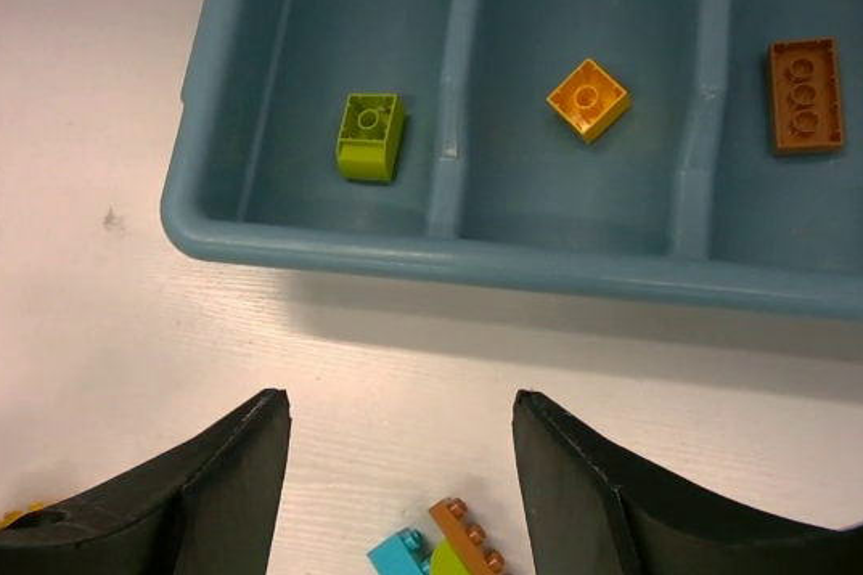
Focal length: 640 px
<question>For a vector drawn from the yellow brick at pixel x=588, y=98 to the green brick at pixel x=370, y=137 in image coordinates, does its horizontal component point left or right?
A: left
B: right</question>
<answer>A</answer>
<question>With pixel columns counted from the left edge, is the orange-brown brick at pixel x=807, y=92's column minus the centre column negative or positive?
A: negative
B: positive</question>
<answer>B</answer>
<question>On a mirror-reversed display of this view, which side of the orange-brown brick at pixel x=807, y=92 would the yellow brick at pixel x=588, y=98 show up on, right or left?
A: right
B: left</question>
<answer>A</answer>
